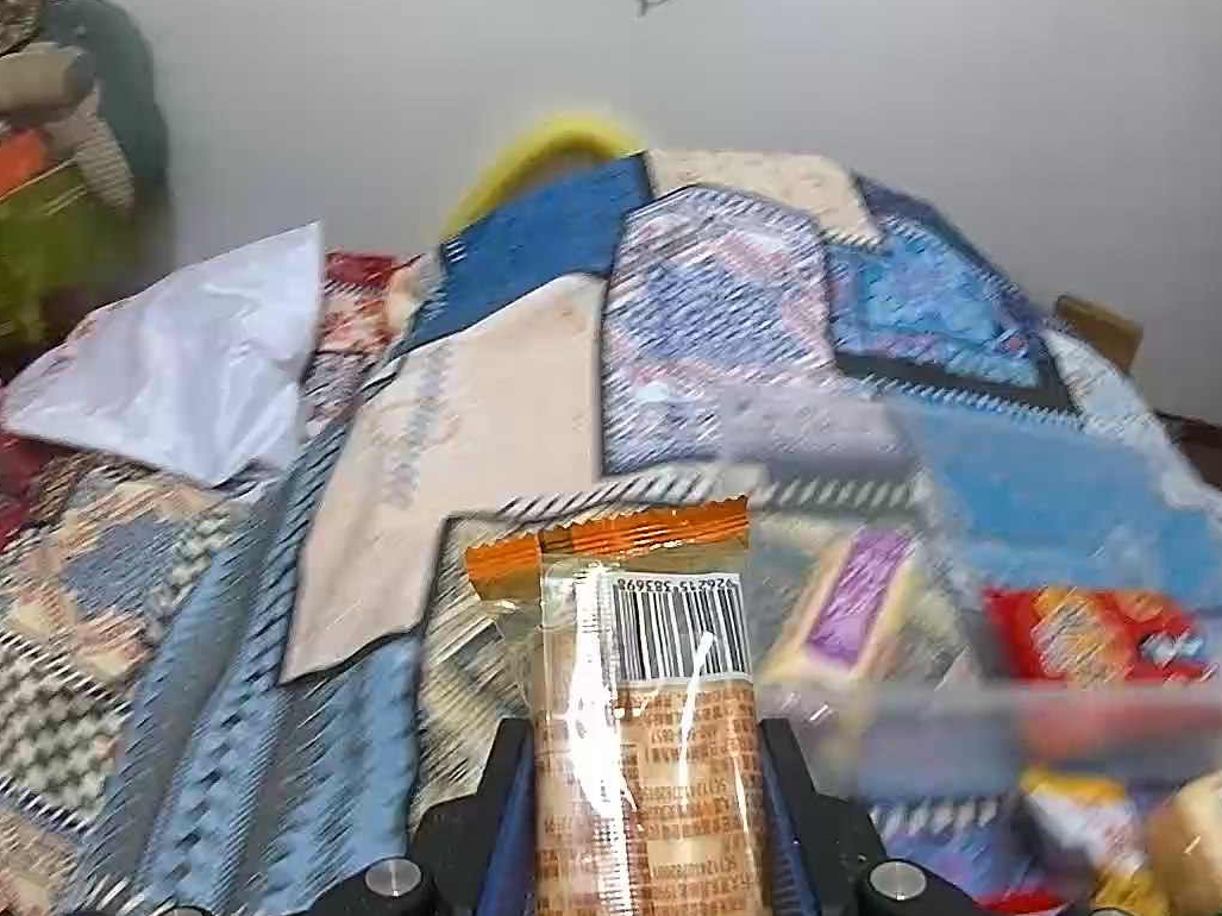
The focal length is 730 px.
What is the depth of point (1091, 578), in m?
0.346
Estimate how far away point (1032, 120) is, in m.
1.159
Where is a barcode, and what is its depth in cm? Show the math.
Location: (678, 627)
Edge pixels: (612, 630), (744, 623)
Span in pixels = sqrt((744 - 612)^2 + (630 - 623)^2) = 132 px
True span: about 2.1 cm
Depth = focal length * true span / span in pixels = 730 * 2.1 / 132 = 11.6 cm
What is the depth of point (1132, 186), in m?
1.229
